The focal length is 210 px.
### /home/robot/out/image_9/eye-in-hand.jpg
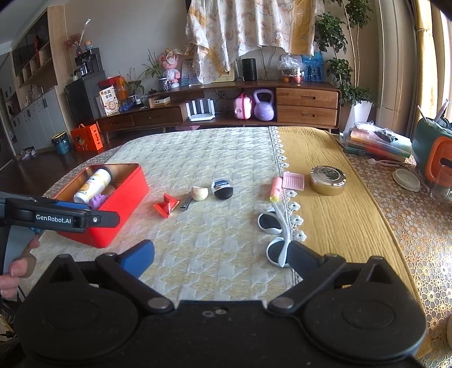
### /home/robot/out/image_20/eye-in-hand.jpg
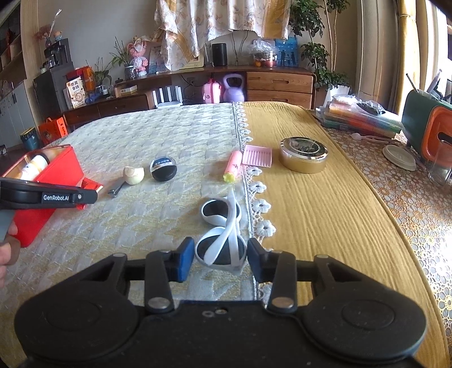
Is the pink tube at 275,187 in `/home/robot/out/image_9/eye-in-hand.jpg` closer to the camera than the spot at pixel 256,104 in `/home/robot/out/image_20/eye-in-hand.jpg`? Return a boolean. True
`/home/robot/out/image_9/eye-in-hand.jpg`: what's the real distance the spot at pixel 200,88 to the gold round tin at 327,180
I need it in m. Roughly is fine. 1.62 metres.
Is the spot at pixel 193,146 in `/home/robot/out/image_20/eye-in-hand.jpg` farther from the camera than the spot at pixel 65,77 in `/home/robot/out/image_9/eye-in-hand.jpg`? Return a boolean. False
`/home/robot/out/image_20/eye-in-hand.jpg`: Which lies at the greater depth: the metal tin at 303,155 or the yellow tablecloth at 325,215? The metal tin.
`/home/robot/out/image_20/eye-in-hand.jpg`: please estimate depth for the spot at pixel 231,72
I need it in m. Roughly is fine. 1.44 metres.
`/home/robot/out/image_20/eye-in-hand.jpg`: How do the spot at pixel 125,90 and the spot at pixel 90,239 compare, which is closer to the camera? The spot at pixel 90,239.
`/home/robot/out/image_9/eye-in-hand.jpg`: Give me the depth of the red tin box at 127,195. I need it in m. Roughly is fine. 0.37 metres.
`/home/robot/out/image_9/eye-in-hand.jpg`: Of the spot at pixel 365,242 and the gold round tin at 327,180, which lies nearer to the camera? The spot at pixel 365,242.
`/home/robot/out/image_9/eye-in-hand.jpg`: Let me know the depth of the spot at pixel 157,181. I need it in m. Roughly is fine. 0.47 metres.
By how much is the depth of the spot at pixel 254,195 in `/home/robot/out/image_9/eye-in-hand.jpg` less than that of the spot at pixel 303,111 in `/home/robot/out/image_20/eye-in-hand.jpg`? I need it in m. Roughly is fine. 0.10 metres.
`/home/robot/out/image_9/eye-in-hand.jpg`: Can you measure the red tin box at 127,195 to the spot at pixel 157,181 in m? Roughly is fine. 0.11 metres.
